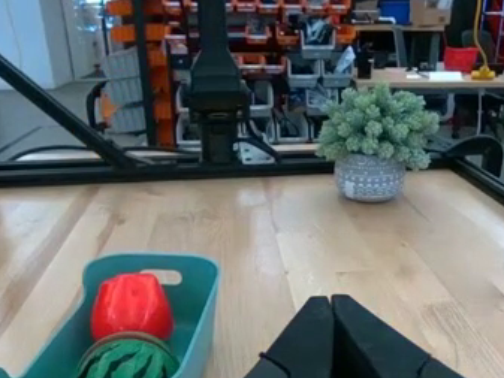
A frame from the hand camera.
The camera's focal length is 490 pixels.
**Question:** If your eyes travel down the frame, which of the red ball or the potted plant is the final one they meet?
**Answer:** The red ball

**Question:** Turn the photo upside down with a half-turn. Is the red ball then to the right or left of the potted plant?
**Answer:** Right

**Question:** Leave the leftmost of the two items and take the other. Which one gets taken, the red ball or the potted plant?
**Answer:** The potted plant

